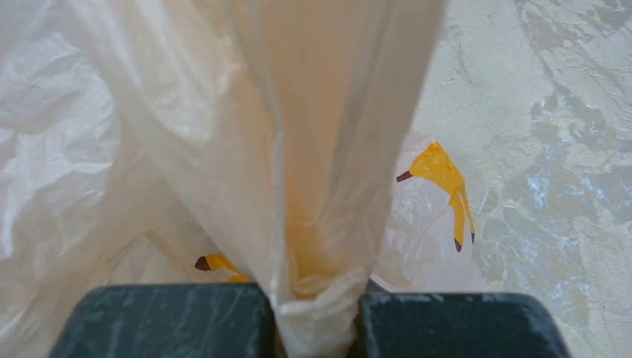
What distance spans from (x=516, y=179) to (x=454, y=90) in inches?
3.28

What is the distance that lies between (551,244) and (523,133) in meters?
0.081

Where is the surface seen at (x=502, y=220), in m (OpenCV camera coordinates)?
(0.125, 0.025, 0.222)

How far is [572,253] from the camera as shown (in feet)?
0.685

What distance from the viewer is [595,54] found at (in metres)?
0.249

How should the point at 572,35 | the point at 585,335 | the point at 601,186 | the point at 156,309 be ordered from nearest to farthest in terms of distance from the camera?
the point at 156,309 < the point at 585,335 < the point at 601,186 < the point at 572,35

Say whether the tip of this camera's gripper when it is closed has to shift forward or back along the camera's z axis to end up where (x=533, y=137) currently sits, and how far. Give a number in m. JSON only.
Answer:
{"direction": "forward", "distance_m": 0.088}

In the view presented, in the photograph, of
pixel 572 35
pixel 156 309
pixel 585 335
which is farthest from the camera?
pixel 572 35

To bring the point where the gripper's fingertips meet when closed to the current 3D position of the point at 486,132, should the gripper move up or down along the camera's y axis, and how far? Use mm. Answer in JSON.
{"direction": "up", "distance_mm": 65}

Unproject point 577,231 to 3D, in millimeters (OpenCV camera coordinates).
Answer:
(170, 32, 213)

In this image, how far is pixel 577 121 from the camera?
0.235 metres

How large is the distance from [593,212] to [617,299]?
0.180 ft

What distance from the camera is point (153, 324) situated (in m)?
0.032

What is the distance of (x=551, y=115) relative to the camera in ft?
0.786

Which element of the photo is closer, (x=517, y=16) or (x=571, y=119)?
(x=571, y=119)

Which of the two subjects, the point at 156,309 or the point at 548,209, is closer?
the point at 156,309

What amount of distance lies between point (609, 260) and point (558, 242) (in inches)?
1.17

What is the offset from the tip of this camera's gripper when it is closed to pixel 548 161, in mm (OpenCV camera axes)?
(164, -42, 81)

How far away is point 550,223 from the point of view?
8.53 inches

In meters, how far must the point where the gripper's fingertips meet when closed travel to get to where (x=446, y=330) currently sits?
0.118

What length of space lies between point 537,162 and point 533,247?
0.062m

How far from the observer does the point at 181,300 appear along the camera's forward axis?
3.3 cm

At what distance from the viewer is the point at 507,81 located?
25.3 cm

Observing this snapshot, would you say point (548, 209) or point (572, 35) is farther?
point (572, 35)

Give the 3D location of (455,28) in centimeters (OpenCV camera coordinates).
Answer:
(11.5, -13.2, 27.5)

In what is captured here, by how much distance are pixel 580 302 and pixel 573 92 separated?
152 mm

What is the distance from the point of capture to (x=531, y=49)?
259mm
